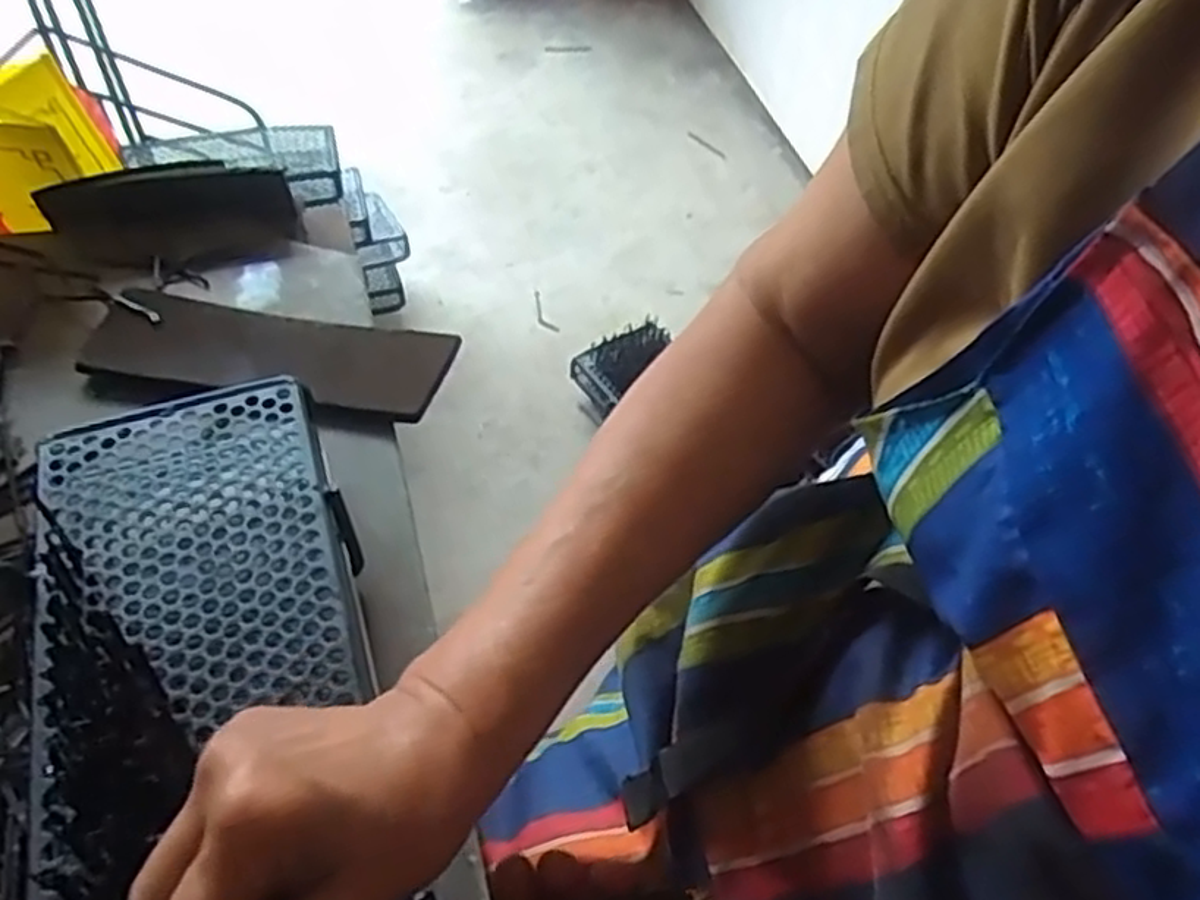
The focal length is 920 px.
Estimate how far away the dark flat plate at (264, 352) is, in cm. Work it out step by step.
Endpoints: (93, 330), (442, 383)
Physical size ≈ 25.6 cm
Apparent size = √((442 - 93)² + (383 - 330)²) = 353 px
Depth = focal length × physical size / apparent size = 920 × 25.6 / 353 = 66.7 cm
